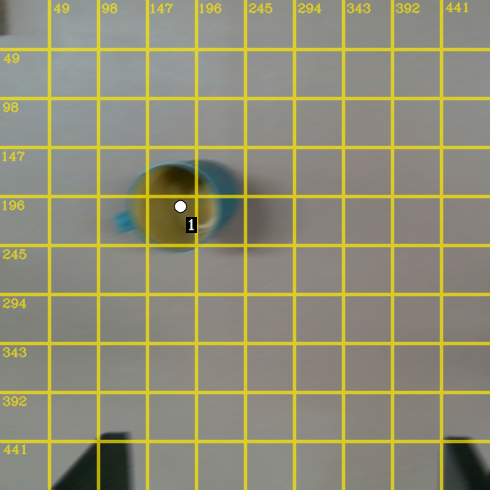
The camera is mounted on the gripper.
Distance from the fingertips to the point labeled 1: 0.44 m.
